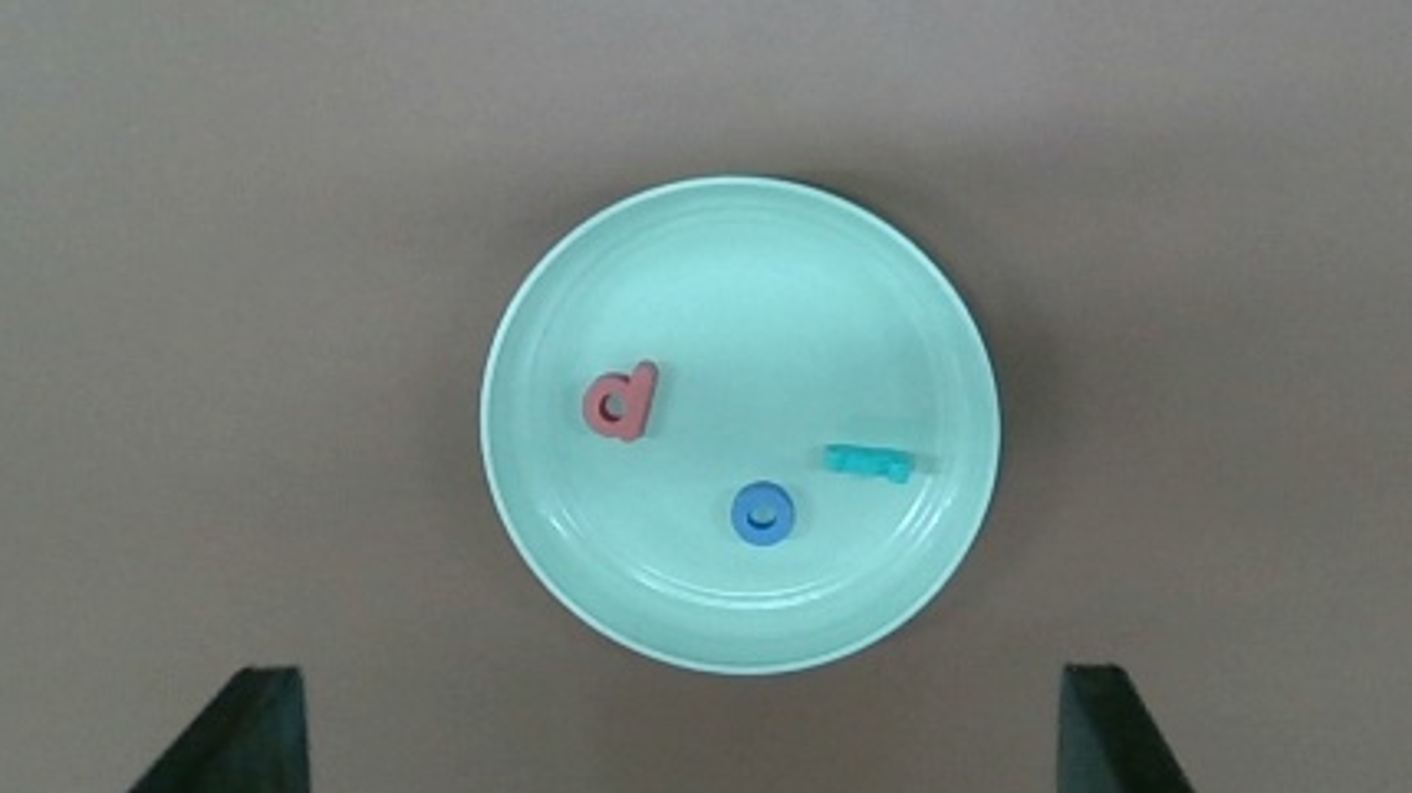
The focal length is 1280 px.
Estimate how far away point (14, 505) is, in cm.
53.5
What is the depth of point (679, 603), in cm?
51.1
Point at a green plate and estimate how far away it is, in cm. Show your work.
Position in the image: (804, 330)
Opposite edges: (482, 426), (998, 426)
Size in the image = 998 - 482 = 516 px
Actual size ≈ 19.7 cm
Distance from the camera = focal length * actual size / size in the image = 1280 * 19.7 / 516 = 48.9 cm
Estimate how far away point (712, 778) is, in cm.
53.5
